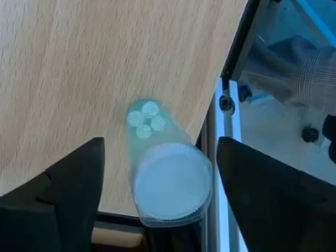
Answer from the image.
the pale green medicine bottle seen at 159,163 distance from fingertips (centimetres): 2
